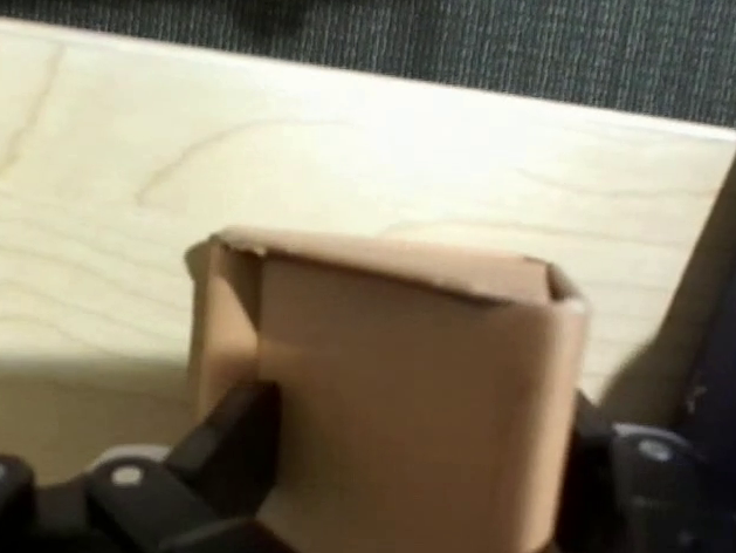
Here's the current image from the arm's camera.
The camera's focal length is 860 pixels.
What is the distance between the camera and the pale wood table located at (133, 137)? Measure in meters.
Roughly 0.160 meters.

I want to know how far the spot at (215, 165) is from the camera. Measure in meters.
Roughly 0.163 meters.

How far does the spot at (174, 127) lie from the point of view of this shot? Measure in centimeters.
Roughly 16.1 centimeters.

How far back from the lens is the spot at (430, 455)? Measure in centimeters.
Roughly 13.5 centimeters.

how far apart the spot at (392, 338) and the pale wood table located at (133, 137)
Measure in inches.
Roughly 2.5 inches.

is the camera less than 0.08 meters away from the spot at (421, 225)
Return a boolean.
False

